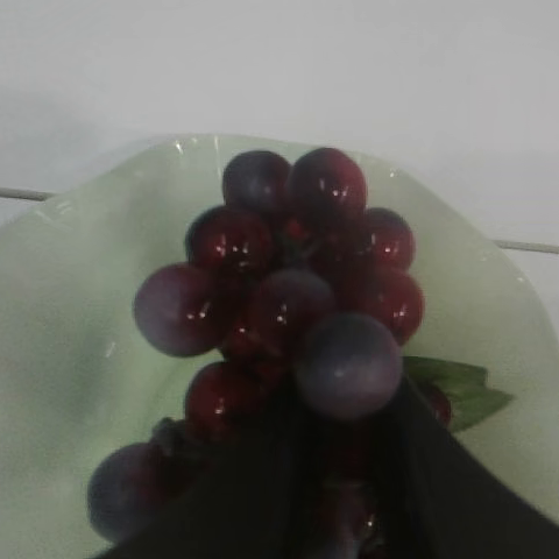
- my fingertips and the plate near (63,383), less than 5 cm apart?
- no
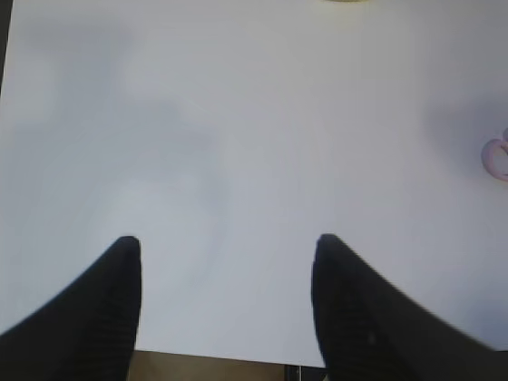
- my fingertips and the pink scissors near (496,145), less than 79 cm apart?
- yes
